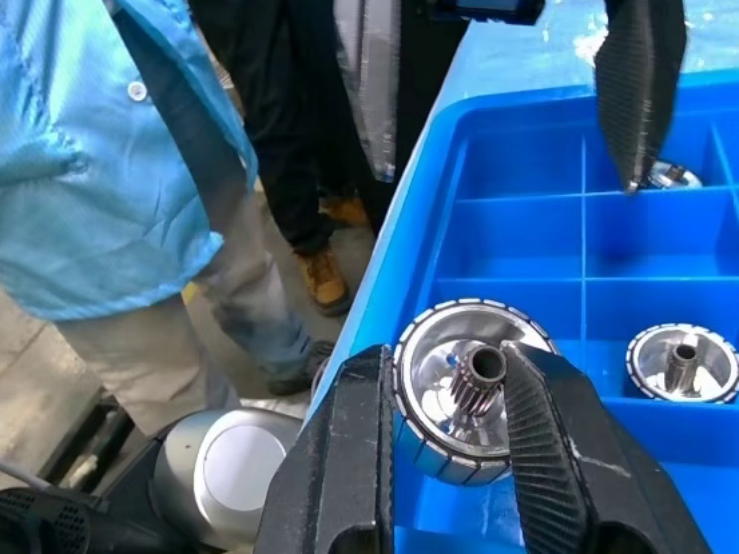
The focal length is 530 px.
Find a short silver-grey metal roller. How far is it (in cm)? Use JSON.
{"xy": [464, 390], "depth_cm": 10.3}
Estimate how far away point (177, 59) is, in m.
0.561
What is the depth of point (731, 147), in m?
0.229
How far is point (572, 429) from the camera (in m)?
0.071
